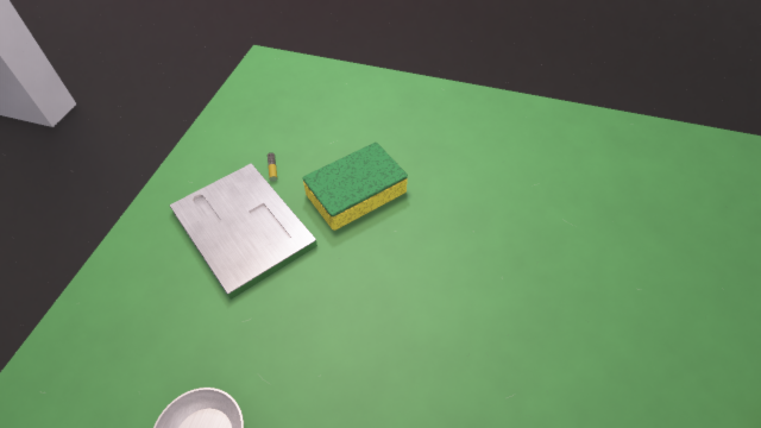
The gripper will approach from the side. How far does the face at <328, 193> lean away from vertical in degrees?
90
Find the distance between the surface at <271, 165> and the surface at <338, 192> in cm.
11.5
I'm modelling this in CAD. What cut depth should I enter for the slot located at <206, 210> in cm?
0.4
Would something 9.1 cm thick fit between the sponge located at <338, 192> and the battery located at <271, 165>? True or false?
False.
